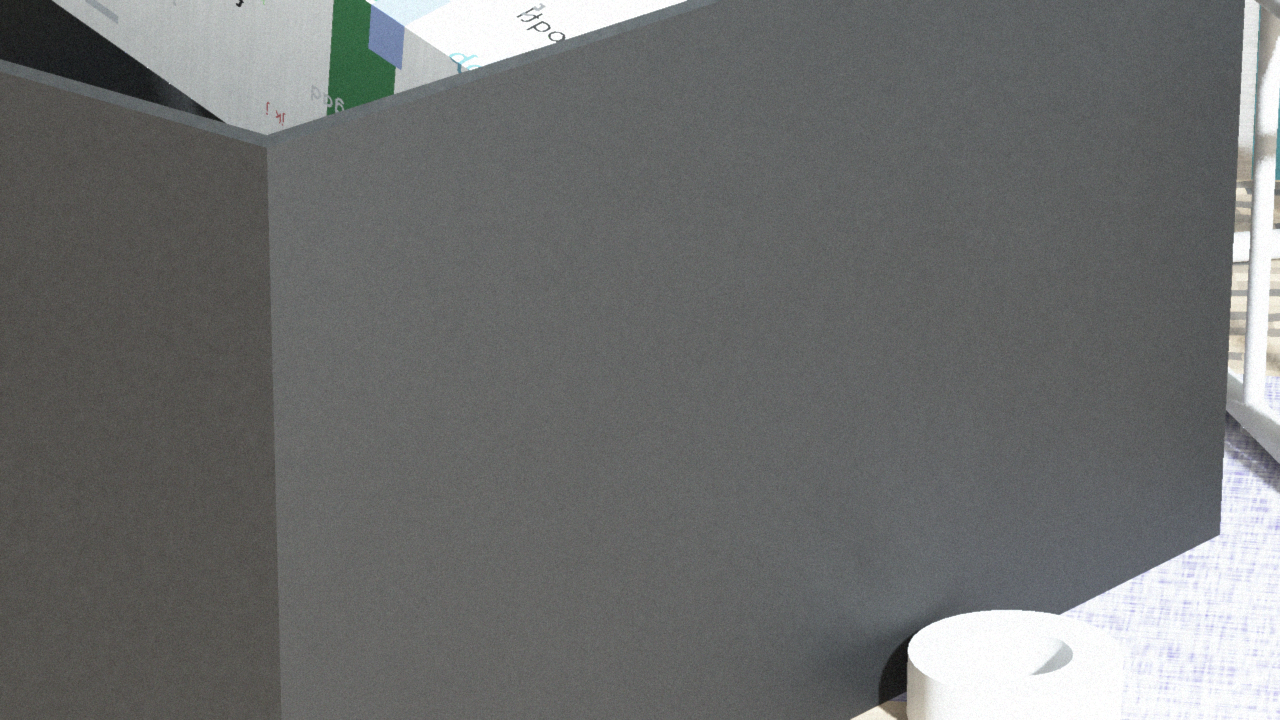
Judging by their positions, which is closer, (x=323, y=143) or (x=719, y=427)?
(x=323, y=143)

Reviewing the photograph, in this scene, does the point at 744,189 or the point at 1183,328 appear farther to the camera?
the point at 1183,328

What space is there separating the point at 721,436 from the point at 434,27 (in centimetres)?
13.9

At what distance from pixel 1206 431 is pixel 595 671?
27.7 cm

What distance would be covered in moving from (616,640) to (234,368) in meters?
0.16

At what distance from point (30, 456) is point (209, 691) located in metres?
0.08

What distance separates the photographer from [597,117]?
1.22 meters

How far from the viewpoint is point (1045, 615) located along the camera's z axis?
1380 millimetres

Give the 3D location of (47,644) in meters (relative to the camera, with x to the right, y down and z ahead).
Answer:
(-0.149, 0.071, 1.230)

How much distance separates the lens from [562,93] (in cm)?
120.3

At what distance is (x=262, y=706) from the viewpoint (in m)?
1.18

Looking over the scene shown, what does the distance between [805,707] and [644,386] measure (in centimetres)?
13.2

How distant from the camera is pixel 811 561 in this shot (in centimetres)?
132.8

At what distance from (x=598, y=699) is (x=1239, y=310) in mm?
473

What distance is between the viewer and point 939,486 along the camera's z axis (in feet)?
4.48

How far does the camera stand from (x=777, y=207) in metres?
1.28

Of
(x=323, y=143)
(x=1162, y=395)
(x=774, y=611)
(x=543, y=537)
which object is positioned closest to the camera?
(x=323, y=143)

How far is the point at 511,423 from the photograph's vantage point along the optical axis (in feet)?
3.99

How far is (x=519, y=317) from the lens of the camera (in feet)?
3.97

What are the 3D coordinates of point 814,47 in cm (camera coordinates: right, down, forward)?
(4.5, -8.1, 127.6)

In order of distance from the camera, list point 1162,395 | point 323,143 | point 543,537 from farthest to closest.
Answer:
1. point 1162,395
2. point 543,537
3. point 323,143

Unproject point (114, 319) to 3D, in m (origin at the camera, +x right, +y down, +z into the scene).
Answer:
(-0.127, -0.010, 1.179)
